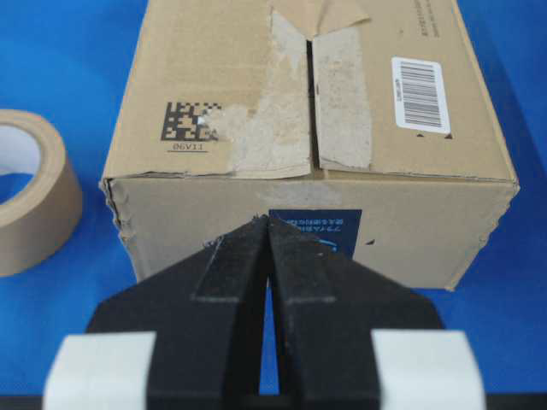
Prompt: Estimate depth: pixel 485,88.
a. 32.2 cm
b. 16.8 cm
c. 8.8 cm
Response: a. 32.2 cm

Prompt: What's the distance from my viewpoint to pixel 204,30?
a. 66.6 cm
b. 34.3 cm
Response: b. 34.3 cm

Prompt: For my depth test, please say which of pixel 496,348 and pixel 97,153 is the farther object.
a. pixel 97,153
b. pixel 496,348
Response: a. pixel 97,153

